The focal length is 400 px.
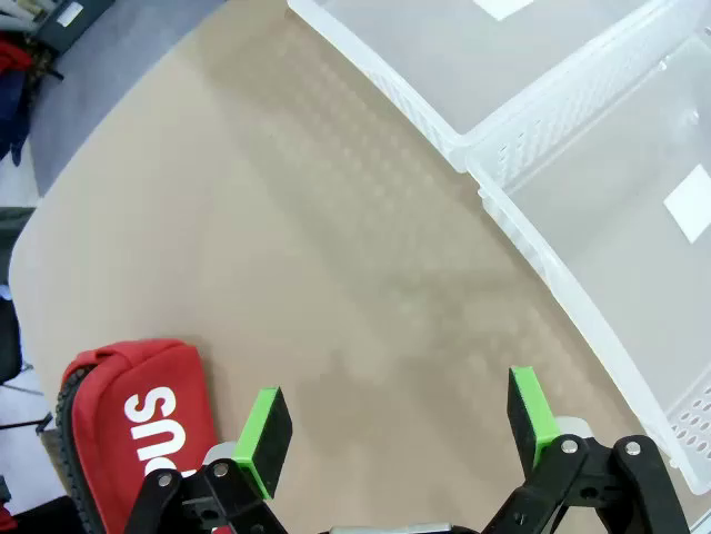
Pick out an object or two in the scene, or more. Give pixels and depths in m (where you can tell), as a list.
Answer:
- pouch (128, 406): 0.216 m
- baskets (489, 167)

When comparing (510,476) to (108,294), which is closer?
(510,476)

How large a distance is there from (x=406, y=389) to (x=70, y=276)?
1.068 feet

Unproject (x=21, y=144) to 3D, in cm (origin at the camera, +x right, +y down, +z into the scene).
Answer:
(-209.0, -80.7, 180.2)

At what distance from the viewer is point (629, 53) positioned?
0.582 feet

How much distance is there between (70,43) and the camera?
70.17 inches

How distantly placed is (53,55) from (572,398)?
306.6cm

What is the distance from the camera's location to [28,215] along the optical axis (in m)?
1.19

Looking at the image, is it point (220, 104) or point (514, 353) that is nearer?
point (514, 353)

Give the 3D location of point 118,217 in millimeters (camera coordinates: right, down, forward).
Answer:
(-210, -49, 313)

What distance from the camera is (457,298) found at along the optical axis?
0.24 meters

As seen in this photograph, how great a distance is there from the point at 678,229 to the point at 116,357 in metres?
0.37

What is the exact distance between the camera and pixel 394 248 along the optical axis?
0.25 meters

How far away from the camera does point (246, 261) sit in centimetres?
27.6

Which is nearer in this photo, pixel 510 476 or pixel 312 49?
pixel 510 476

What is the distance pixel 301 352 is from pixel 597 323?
179mm

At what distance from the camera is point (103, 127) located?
1.090 ft

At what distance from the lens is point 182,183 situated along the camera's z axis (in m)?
0.30
